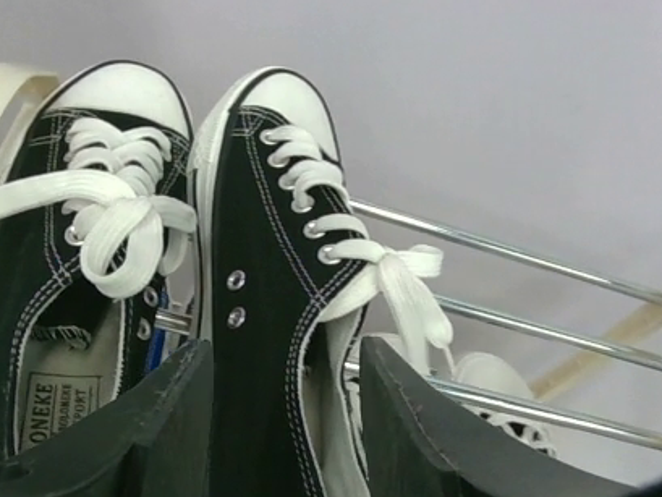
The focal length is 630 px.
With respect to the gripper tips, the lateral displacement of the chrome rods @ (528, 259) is 16 centimeters to the right.
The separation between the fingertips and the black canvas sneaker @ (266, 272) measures 10 centimeters.
